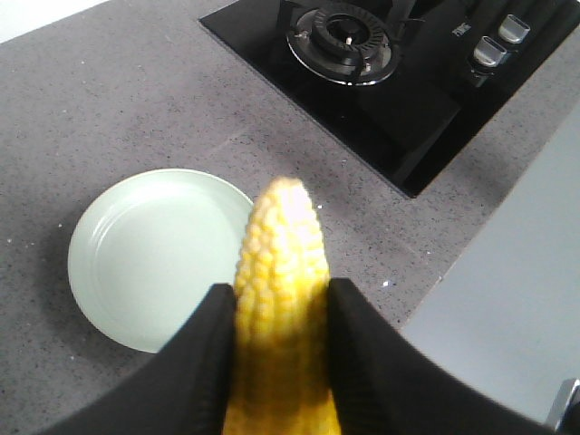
**Question:** In this image, is the point at column 389, row 178 over 1000 millimetres away from the camera?
**Answer:** no

**Question:** depth from camera for the point at column 57, row 85
I need it in millimeters. Tell me briefly.
**Answer:** Around 562 millimetres.

**Question:** the depth at the point at column 275, row 235? I need it in millimeters. Answer in a sentence.
**Answer:** That's 108 millimetres.

**Question:** In this picture, how far from the camera is the point at column 545, row 101? I need it in millimeters. Tell me briefly.
**Answer:** Depth: 700 millimetres.

**Question:** Is the point at column 131, row 318 nearer to the point the photo was taken from than the point at column 79, row 19?
**Answer:** yes

**Question:** Check whether the distance from the camera to the point at column 227, row 314 exceeds 40 millimetres.
**Answer:** yes

**Question:** Can you estimate how far the point at column 545, row 101 is from the point at column 275, row 235? I need it in millimeters. Answer in a sentence.
**Answer:** My estimate is 738 millimetres.

